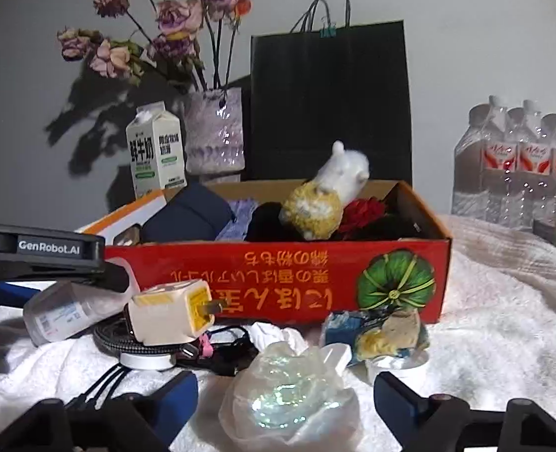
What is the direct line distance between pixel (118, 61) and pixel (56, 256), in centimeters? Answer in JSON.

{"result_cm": 48.4}

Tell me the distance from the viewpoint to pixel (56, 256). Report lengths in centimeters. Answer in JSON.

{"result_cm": 17.3}

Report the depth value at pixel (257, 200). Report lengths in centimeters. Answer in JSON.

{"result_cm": 47.6}

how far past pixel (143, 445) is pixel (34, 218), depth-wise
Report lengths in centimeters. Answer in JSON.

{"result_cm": 102.4}

